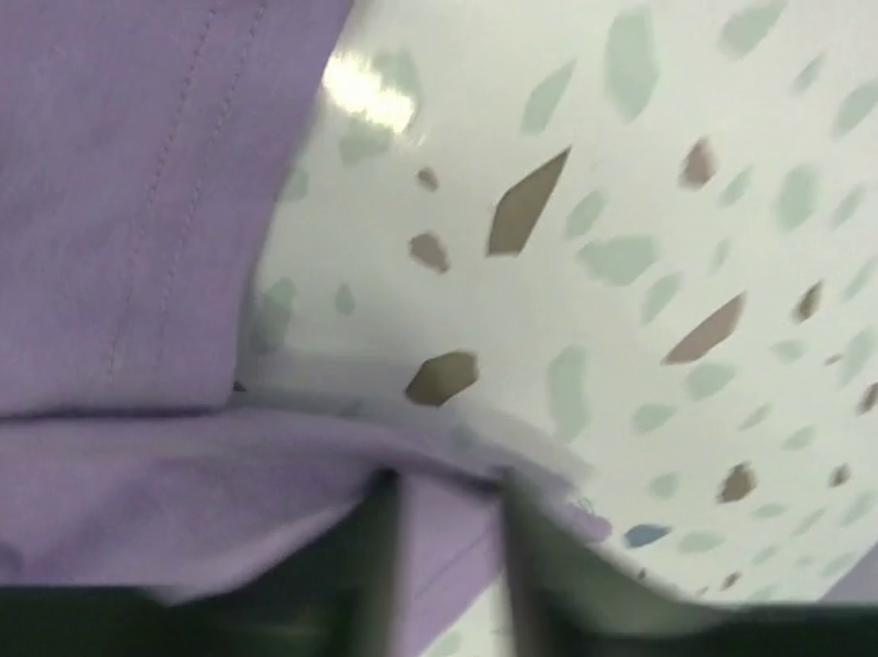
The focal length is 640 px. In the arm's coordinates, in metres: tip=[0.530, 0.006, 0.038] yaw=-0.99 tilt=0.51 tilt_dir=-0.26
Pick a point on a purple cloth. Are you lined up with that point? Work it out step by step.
Purple cloth: at (108, 142)
Where the gripper would land: (425, 445)
Offset right in the picture ≈ -0.054 m
Offset up in the picture ≈ 0.075 m
Picture right, in the arm's axes = (cos(yaw), sin(yaw)) = (cos(-0.99), sin(-0.99)) = (0.549, -0.836)
Picture up, in the arm's axes = (-sin(yaw), cos(yaw)) = (0.836, 0.549)
Move = offset right * picture right + offset up * picture up = -0.054 * (0.549, -0.836) + 0.075 * (0.836, 0.549) = (0.033, 0.086) m
Goal = tip + move = (0.530, 0.006) + (0.033, 0.086) = (0.563, 0.092) m
Length of the move = sqrt(0.033^2 + 0.086^2) = 0.092 m
Lined up (within 0.02 m)? 0.092 >= 0.02, so no
